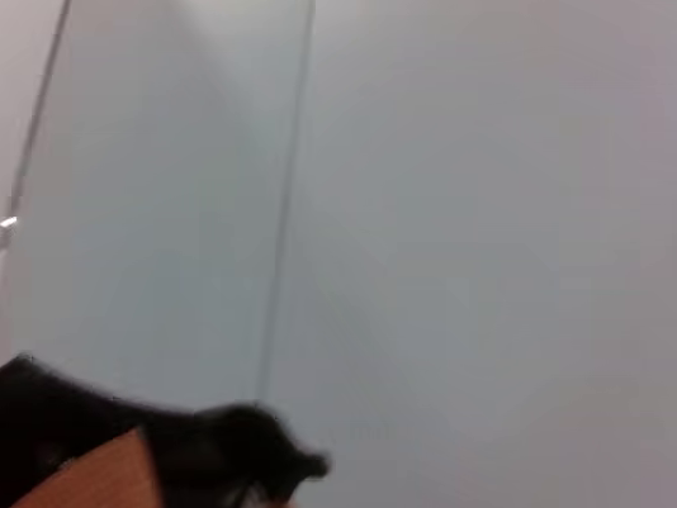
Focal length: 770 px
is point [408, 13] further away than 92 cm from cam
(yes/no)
no

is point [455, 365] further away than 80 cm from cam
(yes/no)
no

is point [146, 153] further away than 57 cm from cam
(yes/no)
yes

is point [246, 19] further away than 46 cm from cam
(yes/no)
yes

